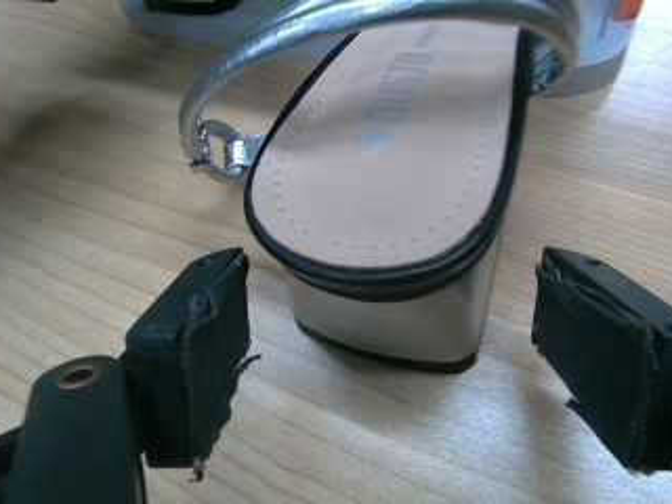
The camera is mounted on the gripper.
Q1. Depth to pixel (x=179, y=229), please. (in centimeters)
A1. 16.0 cm

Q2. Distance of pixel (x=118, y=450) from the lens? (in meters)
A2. 0.050 m

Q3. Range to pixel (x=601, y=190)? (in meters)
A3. 0.137 m

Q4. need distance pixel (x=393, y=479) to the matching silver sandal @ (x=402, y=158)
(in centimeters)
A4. 7.4 cm

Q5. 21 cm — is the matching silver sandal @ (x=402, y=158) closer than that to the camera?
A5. yes

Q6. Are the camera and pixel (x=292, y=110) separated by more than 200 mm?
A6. no

